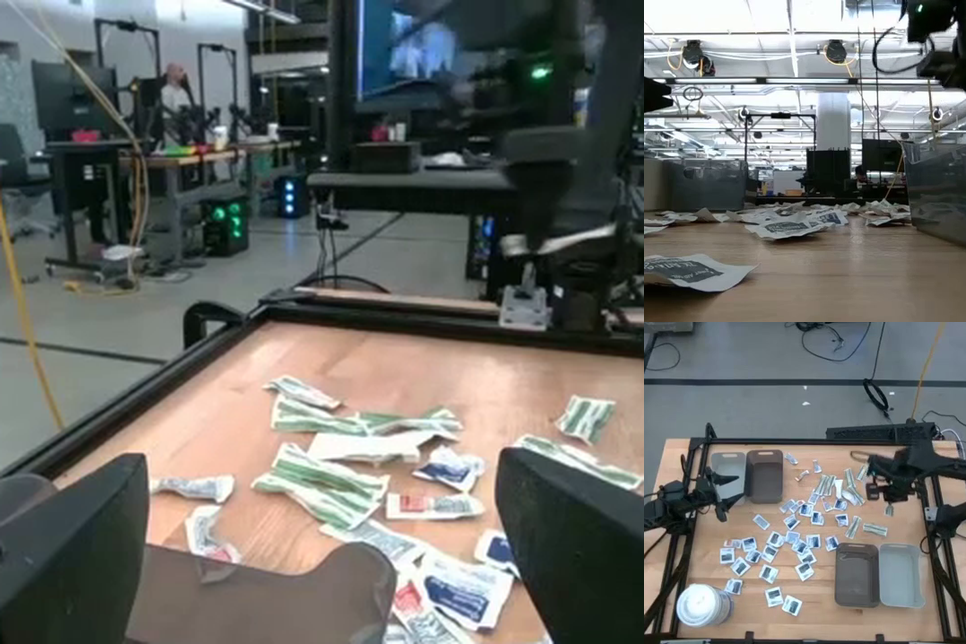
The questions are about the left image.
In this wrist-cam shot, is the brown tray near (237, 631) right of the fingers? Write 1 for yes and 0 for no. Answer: 0
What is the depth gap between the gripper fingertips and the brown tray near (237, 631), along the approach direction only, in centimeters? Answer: 15.3
